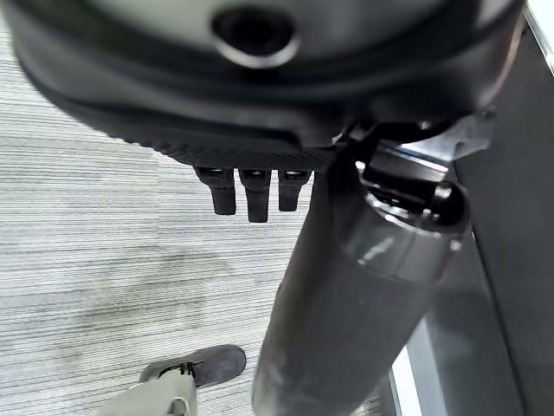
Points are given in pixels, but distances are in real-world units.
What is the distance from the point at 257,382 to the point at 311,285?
7.0 cm

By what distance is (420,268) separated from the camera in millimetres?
65

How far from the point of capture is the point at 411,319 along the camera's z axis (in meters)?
0.072

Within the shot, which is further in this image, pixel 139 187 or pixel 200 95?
pixel 139 187

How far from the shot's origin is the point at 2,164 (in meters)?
0.522

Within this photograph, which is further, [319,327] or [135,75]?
[319,327]

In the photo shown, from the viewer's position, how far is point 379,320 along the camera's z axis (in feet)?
0.238

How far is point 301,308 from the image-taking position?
0.084 metres

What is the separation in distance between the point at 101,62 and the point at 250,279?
2.005 feet

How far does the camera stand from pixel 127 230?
1.864 feet

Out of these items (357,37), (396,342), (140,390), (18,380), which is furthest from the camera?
(18,380)

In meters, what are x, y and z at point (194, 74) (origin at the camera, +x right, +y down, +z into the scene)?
(-0.018, -0.027, 0.049)

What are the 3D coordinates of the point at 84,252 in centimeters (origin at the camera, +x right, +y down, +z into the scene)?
(-41.5, 7.0, 53.1)

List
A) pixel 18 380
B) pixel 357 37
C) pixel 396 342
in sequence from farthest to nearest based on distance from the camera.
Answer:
pixel 18 380, pixel 396 342, pixel 357 37

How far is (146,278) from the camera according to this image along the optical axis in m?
0.557

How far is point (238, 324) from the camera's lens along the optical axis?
59.5 centimetres

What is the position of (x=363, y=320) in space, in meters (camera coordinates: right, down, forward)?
(0.021, 0.029, 0.074)

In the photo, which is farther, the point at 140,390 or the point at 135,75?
the point at 140,390

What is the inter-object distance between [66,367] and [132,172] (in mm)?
399

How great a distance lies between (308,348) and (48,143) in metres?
0.733

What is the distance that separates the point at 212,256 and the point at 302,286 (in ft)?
1.857

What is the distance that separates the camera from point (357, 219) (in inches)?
2.58

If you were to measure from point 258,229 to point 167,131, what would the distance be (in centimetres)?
60.9
